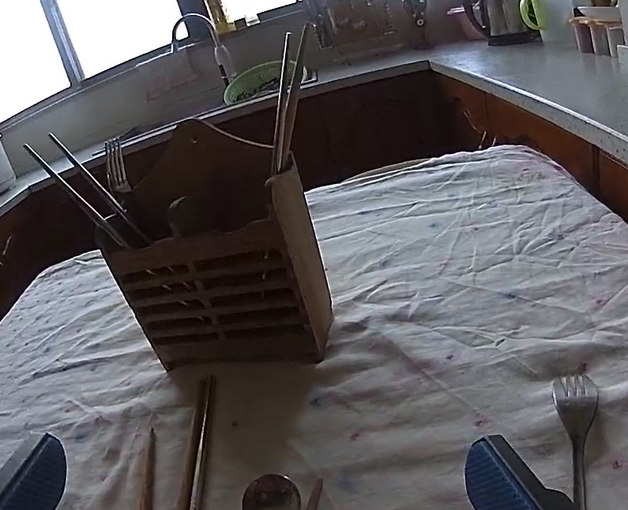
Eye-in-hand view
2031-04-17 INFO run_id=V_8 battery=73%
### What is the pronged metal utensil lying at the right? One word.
Fork

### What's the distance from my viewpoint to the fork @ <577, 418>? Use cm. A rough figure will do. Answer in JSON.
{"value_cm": 23}

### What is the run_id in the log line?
V_8

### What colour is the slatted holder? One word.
Brown

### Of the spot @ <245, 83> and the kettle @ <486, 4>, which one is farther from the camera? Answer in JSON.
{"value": "spot @ <245, 83>"}

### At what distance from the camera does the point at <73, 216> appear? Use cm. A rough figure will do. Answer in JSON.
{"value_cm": 158}

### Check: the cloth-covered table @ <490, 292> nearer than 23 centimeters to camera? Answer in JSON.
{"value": false}

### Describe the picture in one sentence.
A wooden utensil holder with chopsticks and a fork stands on a cloth-covered table in a kitchen, with more utensils lying in front of it and gripper fingers at the bottom edge.

